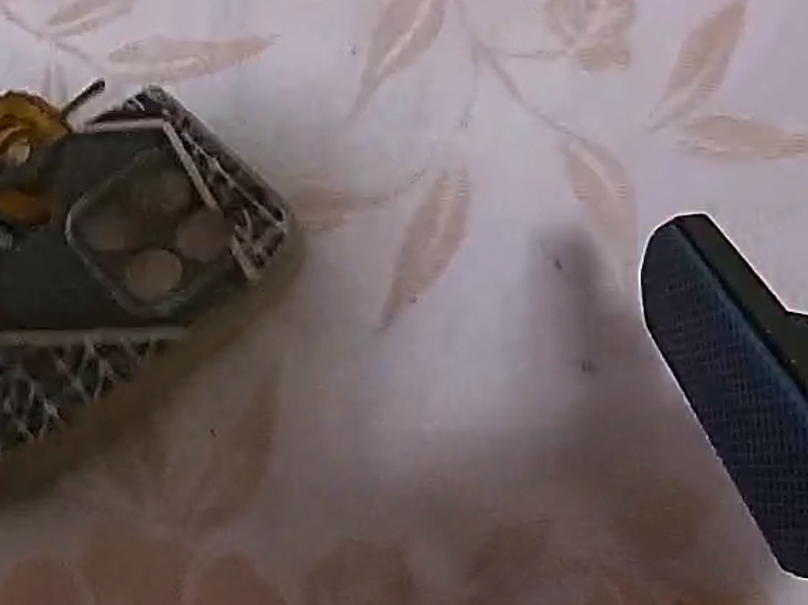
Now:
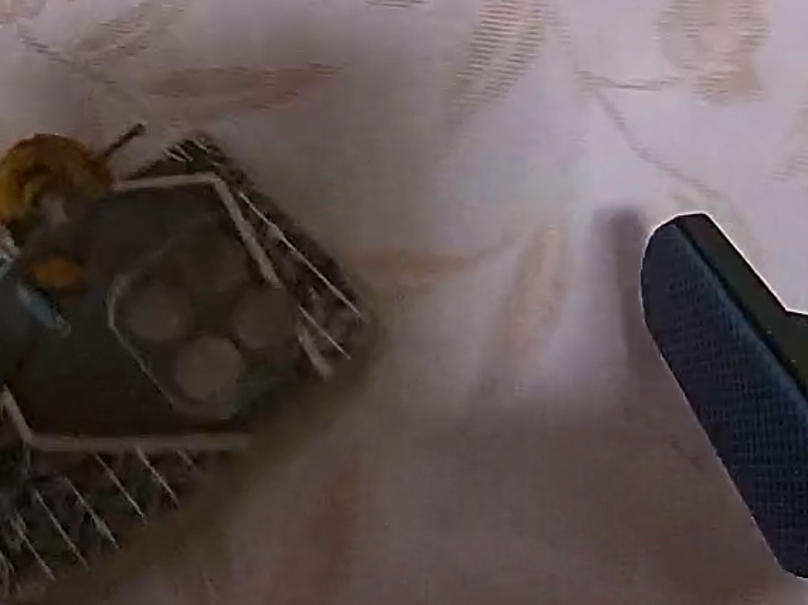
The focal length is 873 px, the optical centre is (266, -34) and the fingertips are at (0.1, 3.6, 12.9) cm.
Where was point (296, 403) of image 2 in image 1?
[228, 303]
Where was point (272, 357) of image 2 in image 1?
[208, 266]
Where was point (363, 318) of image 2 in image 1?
[288, 233]
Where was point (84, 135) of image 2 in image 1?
[49, 92]
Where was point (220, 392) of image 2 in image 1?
[162, 293]
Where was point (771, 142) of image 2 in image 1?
[643, 102]
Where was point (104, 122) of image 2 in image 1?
[68, 82]
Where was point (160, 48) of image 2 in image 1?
[121, 23]
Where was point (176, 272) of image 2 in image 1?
[127, 197]
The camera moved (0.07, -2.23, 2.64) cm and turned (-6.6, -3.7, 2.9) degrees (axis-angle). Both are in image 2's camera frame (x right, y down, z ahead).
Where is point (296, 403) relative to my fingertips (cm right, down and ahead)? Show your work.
Same point in image 1: (228, 303)
Lens distortion: too large to triangulate
Depth by eye ≈ 11.6 cm
Right of the camera ≈ 0.4 cm
Down from the camera ≈ 6.4 cm
From the fingertips = (right, down, depth) − fingertips = (0.4, 6.4, 11.6) − (0.1, 3.6, 12.9) = (0.3, 2.8, -1.3) cm
Between the fingers? no
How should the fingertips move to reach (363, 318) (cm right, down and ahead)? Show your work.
Same point in image 1: (288, 233)
Lens distortion: noticeable, but triangulation still works here
With the camera's turn undone = (288, 233) rotated by (6.6, 3.7, -2.9) degrees = (354, 124)
Shift in y = 124 − 318 = -194 px
Pixels from centre = 124 − (-34) = 158 px
Depth = (focal length × move down − pixels from centre × move ahead) / shift = (873 × (-2.23) − 158 × 2.64) / (-194) = (-1946.79 − 417.12) / (-194) = -2363.91 / (-194) = 12.2 cm
Right of the camera ≈ 1.5 cm
Down from the camera ≈ 5.2 cm
From the fingertips = (right, down, depth) − fingertips = (1.5, 5.2, 12.2) − (0.1, 3.6, 12.9) = (1.4, 1.6, -0.7) cm
Between the fingers? maybe
